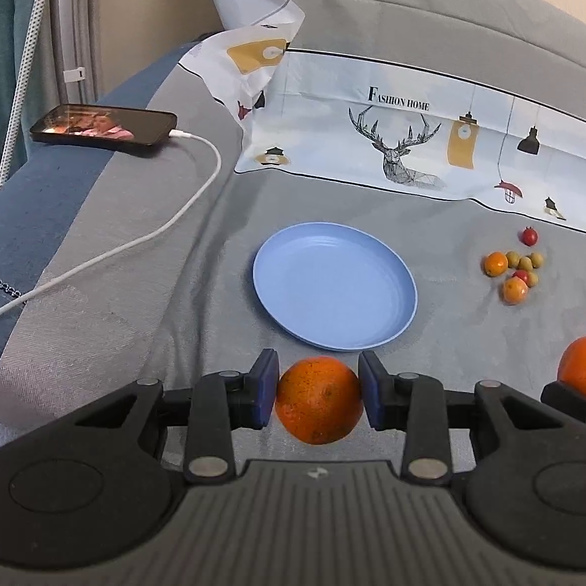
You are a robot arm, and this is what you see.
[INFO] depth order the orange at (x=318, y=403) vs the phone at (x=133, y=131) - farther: The phone
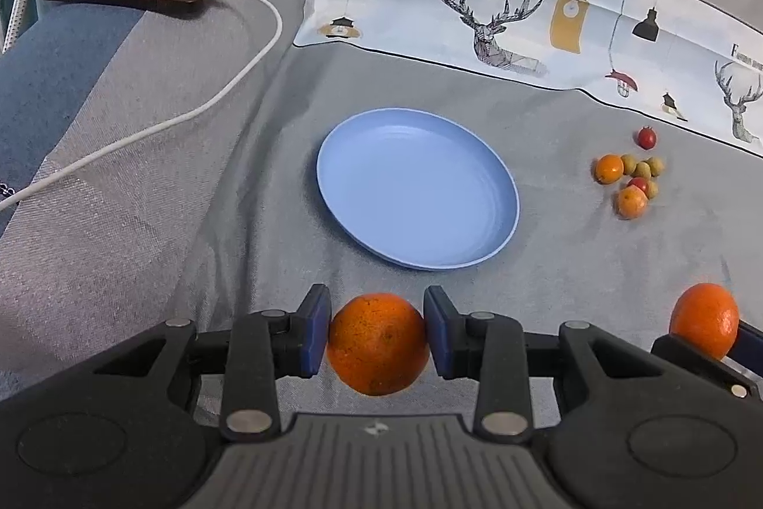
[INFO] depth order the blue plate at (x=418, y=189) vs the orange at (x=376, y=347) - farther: The blue plate
